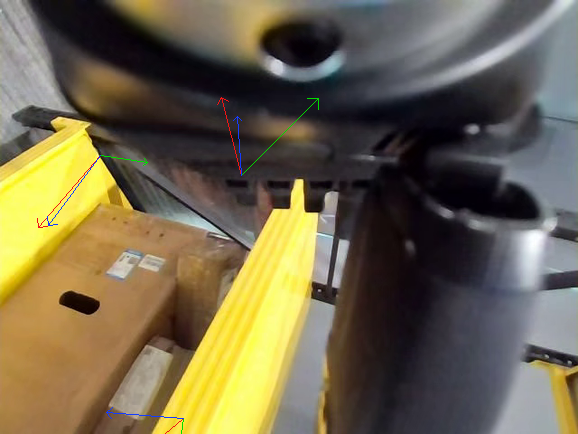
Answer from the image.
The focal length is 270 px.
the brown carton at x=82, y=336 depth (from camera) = 452 millimetres
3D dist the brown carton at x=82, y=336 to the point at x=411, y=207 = 588 millimetres
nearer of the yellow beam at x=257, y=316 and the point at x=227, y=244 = the yellow beam at x=257, y=316
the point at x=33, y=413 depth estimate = 386 millimetres
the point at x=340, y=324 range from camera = 70 millimetres
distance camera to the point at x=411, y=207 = 50 millimetres
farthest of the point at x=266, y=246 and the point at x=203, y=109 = the point at x=266, y=246
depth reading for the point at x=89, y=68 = 44 millimetres
